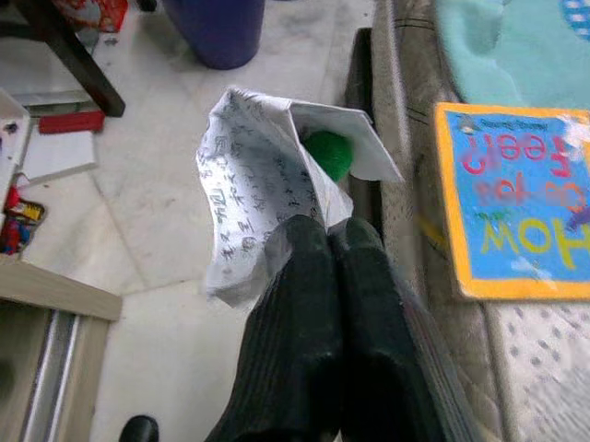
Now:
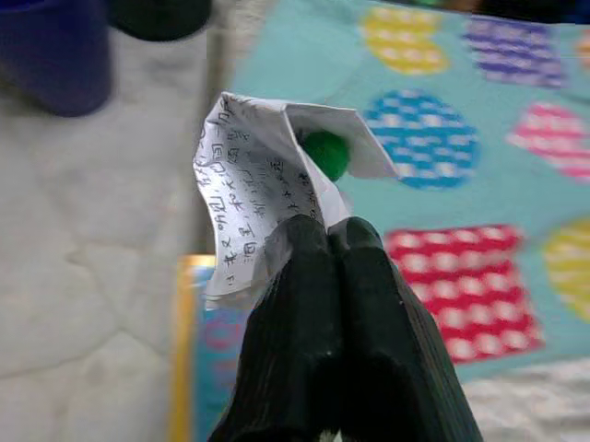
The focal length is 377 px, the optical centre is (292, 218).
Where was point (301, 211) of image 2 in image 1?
moved
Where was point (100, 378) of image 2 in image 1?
hidden
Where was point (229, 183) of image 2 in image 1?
moved
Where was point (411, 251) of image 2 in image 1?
out of view
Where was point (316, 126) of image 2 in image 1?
moved
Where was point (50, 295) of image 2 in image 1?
hidden
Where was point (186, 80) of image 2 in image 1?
[319, 31]
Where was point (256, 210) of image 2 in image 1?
moved
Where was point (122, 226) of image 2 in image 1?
hidden
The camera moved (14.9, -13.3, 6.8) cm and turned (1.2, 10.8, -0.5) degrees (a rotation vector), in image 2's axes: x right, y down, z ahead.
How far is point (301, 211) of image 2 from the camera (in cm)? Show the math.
In image 1: it moved, so can't triangulate
Depth by eye ~ 12.4 cm
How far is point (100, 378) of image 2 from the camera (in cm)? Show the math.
In image 1: hidden, so can't triangulate
Depth by eye ~ 68.2 cm
